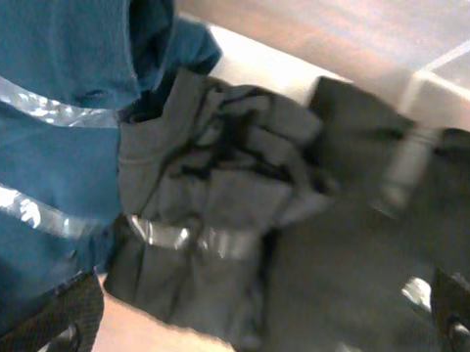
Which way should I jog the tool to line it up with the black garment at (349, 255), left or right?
right
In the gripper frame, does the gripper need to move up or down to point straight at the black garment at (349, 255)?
down
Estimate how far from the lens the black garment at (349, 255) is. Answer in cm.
17.0
